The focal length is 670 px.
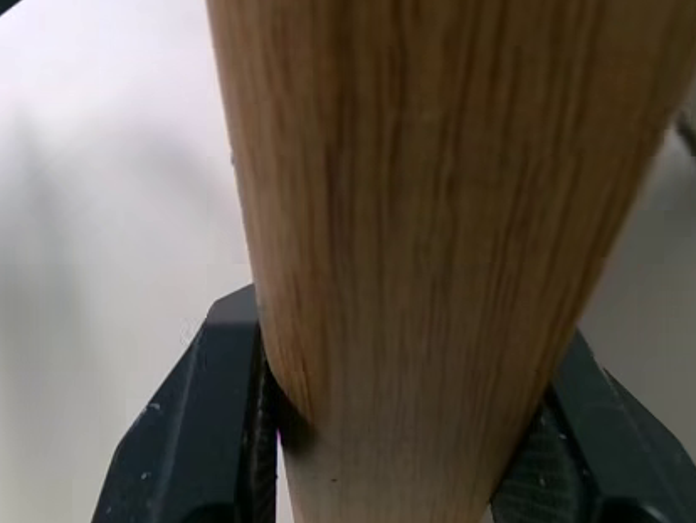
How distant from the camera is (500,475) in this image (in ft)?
0.247

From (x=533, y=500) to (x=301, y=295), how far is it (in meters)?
0.034

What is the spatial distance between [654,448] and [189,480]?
0.138 ft

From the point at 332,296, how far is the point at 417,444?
2.3 cm

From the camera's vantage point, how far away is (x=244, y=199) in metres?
0.053

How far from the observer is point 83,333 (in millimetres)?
202

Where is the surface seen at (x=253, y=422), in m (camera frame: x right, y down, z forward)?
(-0.009, 0.015, 0.061)

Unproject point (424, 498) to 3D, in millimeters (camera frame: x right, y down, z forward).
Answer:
(9, 28, 80)

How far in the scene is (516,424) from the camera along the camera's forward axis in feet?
0.221

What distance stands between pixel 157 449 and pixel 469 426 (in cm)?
3.0

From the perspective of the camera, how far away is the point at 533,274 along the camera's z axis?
53 millimetres

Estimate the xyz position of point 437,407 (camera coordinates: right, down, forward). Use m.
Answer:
(0.008, 0.014, 0.064)

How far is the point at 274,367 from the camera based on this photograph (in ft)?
0.217

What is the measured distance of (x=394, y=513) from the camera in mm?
84

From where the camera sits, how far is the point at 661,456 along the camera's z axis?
62mm

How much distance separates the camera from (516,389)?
0.207 ft
